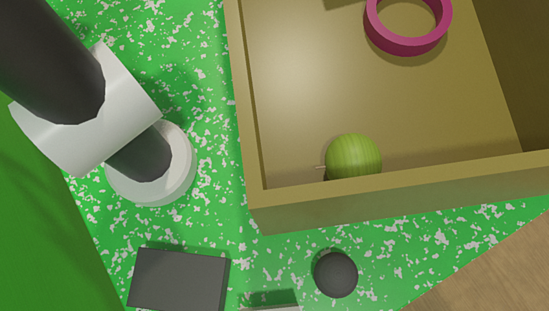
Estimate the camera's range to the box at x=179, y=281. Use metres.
About 0.377 m
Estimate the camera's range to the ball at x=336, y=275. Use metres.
About 0.368 m
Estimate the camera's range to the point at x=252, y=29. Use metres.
About 0.491 m
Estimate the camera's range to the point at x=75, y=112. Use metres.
About 0.254 m
